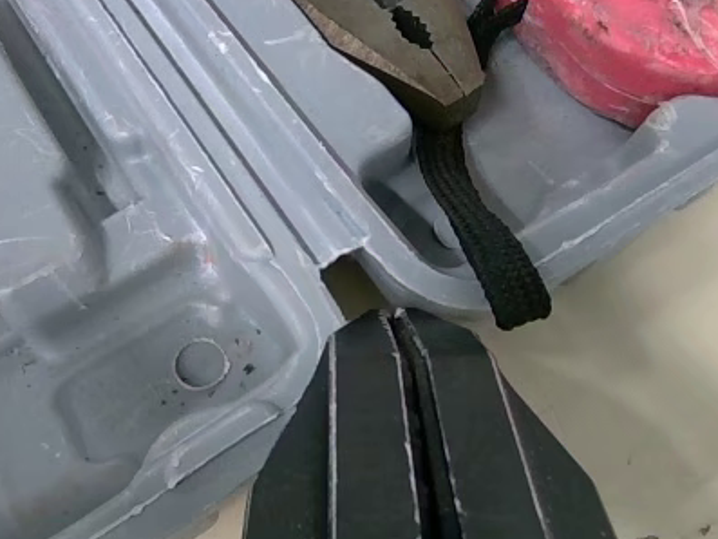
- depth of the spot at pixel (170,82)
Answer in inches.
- around 4.4 inches
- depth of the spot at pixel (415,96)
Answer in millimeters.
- around 116 millimeters
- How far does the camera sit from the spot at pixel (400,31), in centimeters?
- around 12.2 centimeters
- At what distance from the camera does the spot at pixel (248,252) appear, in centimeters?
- around 9.7 centimeters
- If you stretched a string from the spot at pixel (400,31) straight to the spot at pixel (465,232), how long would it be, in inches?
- around 1.7 inches
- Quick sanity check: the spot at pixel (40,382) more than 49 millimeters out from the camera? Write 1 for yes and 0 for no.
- 1
